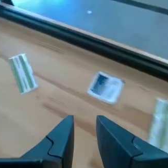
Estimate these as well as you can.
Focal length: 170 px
**Determine if the end effector, advanced 40 centimeters along its pointing direction, would still be short of the white square at (x=105, y=85). Answer yes or no.**
no

**Is the white square at (x=105, y=85) left or right of the gripper, and by how much? Report lengths in centimetres. A rough figure will do.**
5 centimeters to the right

